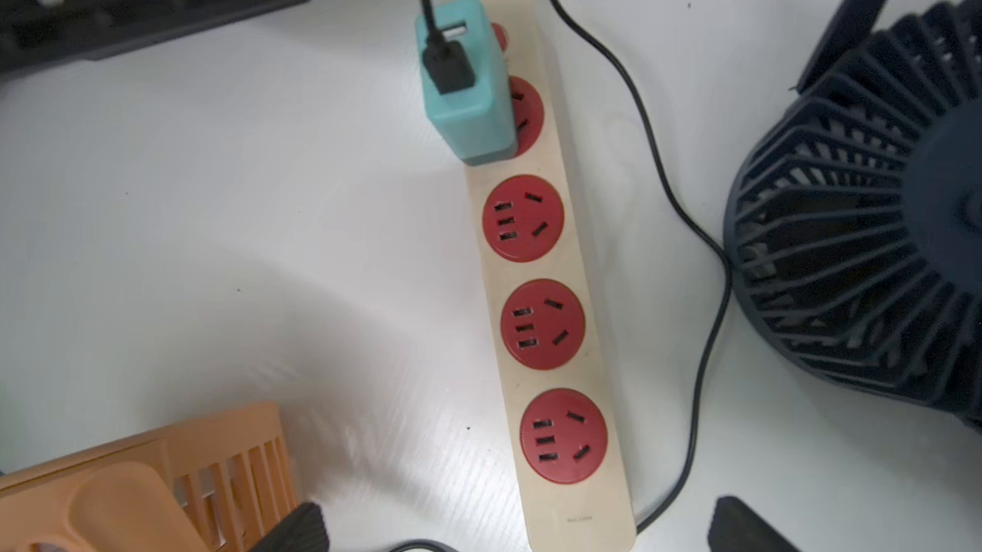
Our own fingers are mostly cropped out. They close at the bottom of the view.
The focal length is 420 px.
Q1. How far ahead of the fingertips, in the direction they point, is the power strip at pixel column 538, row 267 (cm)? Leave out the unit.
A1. 10.8

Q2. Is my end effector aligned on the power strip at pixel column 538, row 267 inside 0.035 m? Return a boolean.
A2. True

